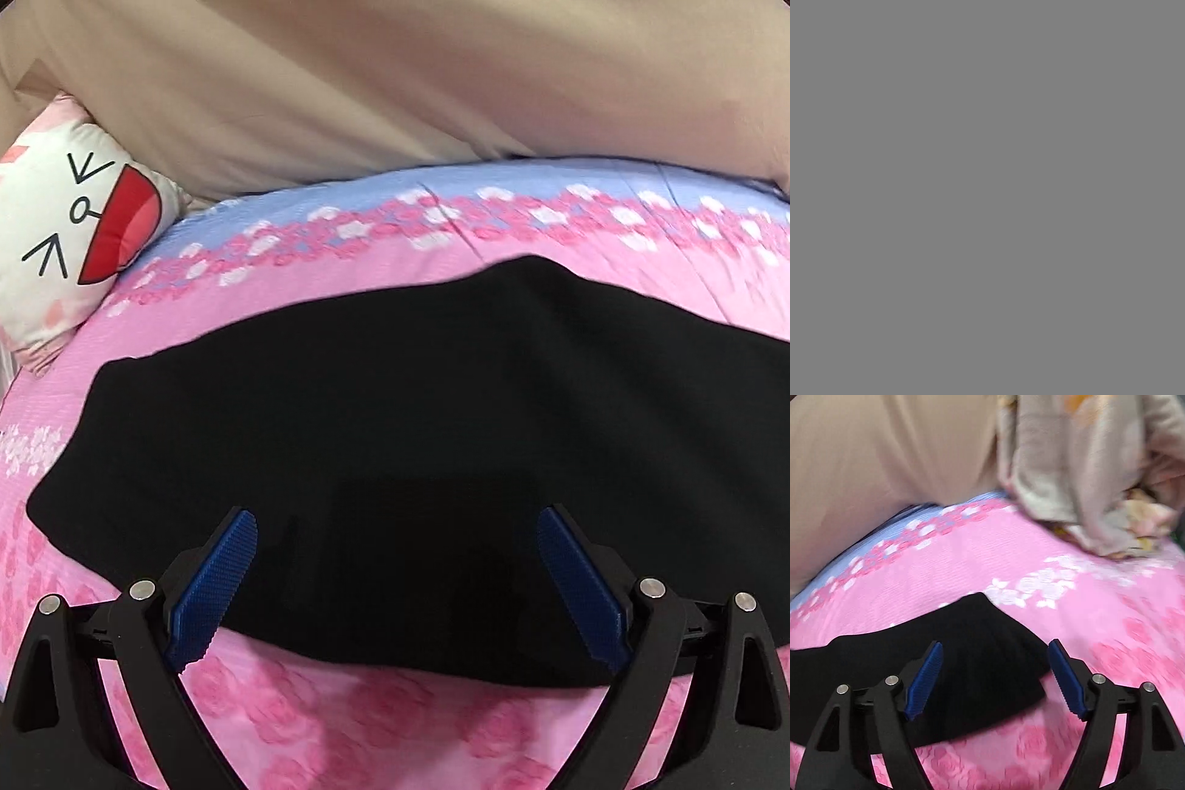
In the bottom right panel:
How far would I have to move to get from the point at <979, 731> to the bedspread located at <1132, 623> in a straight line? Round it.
The distance is about 17 cm.
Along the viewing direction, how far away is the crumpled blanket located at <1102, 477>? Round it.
It's 16 cm away.
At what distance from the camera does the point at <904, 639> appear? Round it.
Depth: 19 cm.
